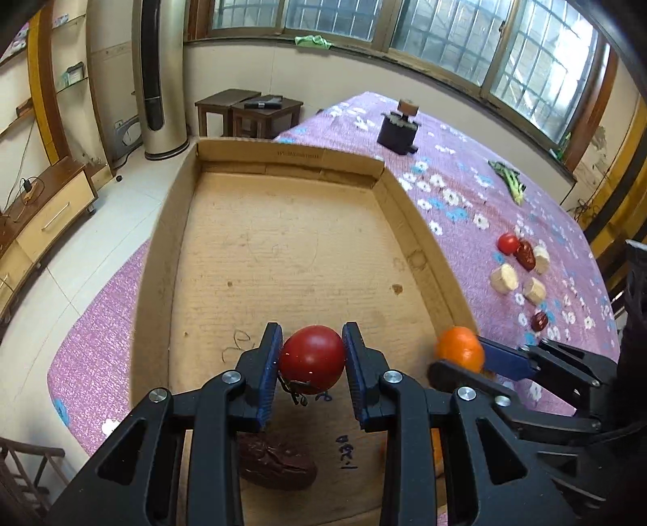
Please compute the straight-line distance between the cardboard box seen at (x=283, y=158) and the red tomato seen at (x=312, y=359). Answer in cm. Use a full sentence.
=> As the crow flies, the cardboard box seen at (x=283, y=158) to the red tomato seen at (x=312, y=359) is 20.2 cm.
Please compute the straight-line distance between pixel (x=172, y=176) and the dried red date seen at (x=279, y=465). Answer in cm. Use a full sentence.
=> As the crow flies, pixel (x=172, y=176) to the dried red date seen at (x=279, y=465) is 175.4 cm.
Please compute the straight-line distance between pixel (x=462, y=159) and pixel (x=231, y=74). Answer in cm. Use a full sentence.
=> As the crow flies, pixel (x=462, y=159) to pixel (x=231, y=74) is 157.8 cm.
Please compute the straight-line distance between pixel (x=121, y=127) and pixel (x=132, y=242). Answer in cm. Use a full sentence.
=> As the crow flies, pixel (x=121, y=127) to pixel (x=132, y=242) is 107.5 cm.
